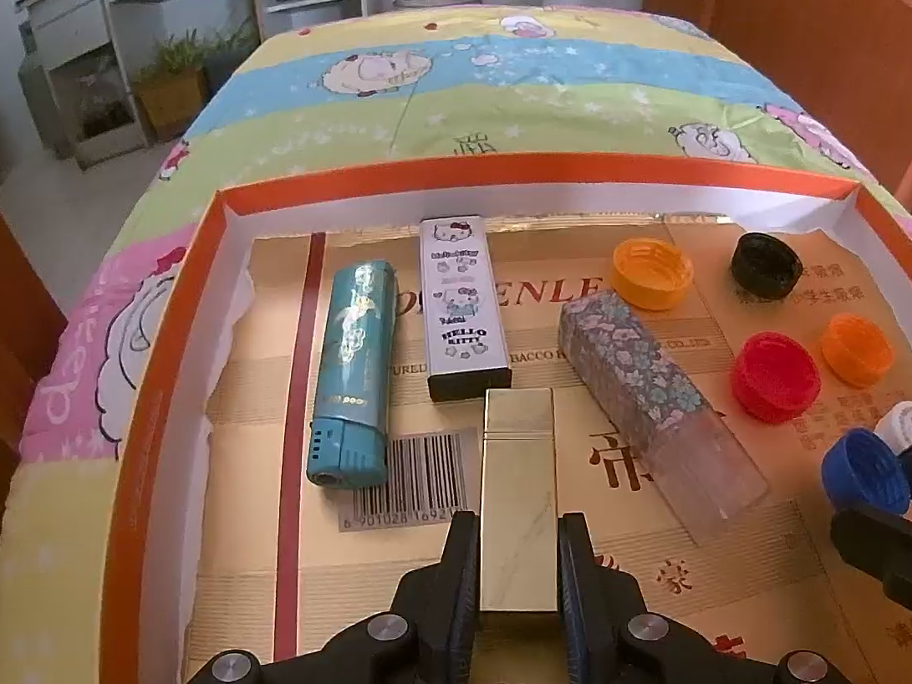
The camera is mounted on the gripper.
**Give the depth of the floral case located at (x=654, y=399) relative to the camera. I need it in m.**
It's roughly 0.14m from the lens.

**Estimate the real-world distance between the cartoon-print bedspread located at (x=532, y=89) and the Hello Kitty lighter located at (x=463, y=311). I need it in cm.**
About 23cm, straight-line.

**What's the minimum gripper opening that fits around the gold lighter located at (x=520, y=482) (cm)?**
Maybe 2cm.

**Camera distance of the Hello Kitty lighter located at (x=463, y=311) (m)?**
Maybe 0.16m.

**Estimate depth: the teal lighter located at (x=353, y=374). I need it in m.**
0.15m or so.

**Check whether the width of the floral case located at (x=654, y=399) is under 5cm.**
yep

